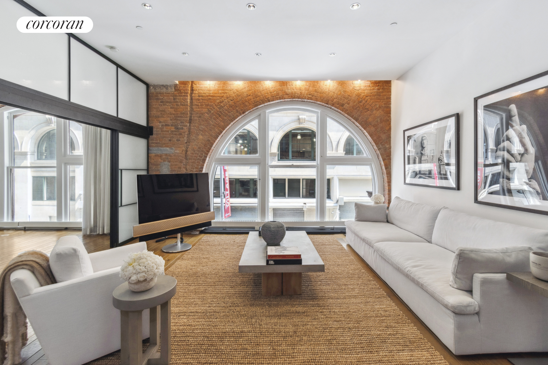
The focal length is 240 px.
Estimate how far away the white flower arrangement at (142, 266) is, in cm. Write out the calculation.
Edges: (120, 271), (164, 262)
Physical size ≈ 26.8 cm
Apparent size = √((164 - 120)² + (271 - 262)²) = 45 px
Distance from the camera = focal length · physical size / apparent size = 240 · 26.8 / 45 = 142.9 cm
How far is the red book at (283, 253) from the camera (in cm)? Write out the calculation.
Edges: (266, 252), (300, 252)
Physical size ≈ 32.4 cm
Apparent size = 300 - 266 = 34 px
Distance from the camera = focal length · physical size / apparent size = 240 · 32.4 / 34 = 228.7 cm
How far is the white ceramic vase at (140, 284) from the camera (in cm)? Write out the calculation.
Edges: (128, 285), (156, 281)
Physical size ≈ 17.2 cm
Apparent size = √((156 - 128)² + (285 - 281)²) = 28 px
Distance from the camera = focal length · physical size / apparent size = 240 · 17.2 / 28 = 147.4 cm
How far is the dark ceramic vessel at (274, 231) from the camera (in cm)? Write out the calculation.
Edges: (260, 234), (285, 234)
Physical size ≈ 29.1 cm
Apparent size = 285 - 260 = 25 px
Distance from the camera = focal length · physical size / apparent size = 240 · 29.1 / 25 = 279.4 cm
